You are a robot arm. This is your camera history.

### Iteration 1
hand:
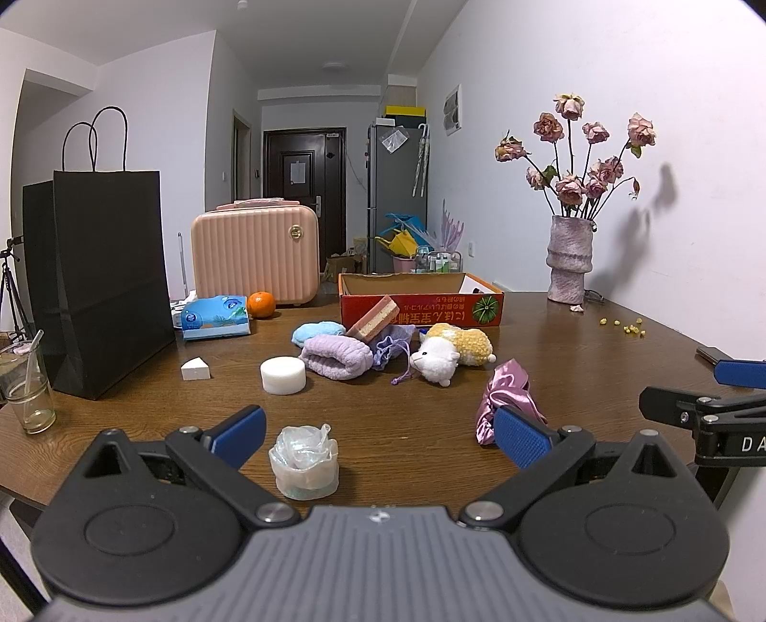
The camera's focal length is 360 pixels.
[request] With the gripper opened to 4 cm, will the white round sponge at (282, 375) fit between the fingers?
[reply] no

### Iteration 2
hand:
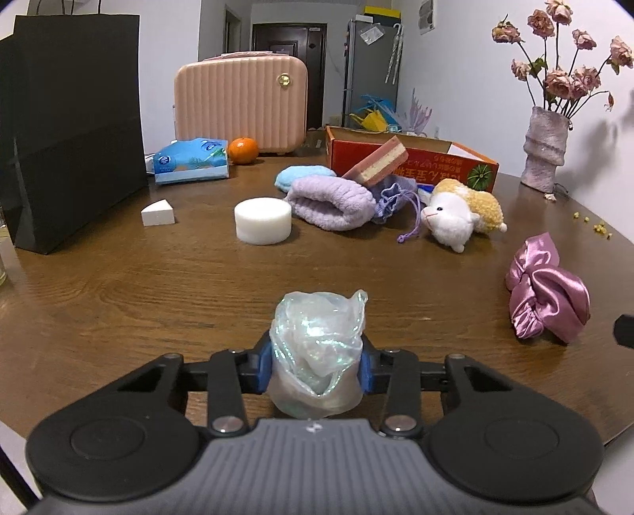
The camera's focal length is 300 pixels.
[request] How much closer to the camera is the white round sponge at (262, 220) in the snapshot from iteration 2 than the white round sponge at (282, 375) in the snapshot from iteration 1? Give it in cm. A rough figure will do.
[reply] 16 cm
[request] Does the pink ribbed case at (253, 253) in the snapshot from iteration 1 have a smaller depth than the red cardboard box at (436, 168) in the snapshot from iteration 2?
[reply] no
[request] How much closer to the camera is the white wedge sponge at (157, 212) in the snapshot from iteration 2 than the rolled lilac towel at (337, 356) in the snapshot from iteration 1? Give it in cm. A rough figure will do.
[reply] 15 cm
